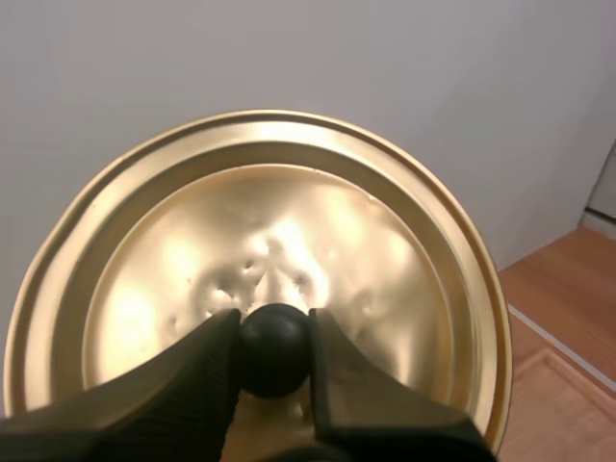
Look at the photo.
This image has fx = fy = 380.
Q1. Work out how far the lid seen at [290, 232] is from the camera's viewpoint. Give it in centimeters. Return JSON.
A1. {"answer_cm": 16.0}

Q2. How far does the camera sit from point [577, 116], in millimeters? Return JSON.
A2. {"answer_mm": 512}

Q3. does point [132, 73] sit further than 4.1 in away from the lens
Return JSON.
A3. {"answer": true}

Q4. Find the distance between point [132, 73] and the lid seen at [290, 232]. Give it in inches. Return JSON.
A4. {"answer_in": 6.7}

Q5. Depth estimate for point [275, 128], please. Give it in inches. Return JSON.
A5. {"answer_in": 6.4}

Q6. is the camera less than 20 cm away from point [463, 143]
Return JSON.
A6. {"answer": false}

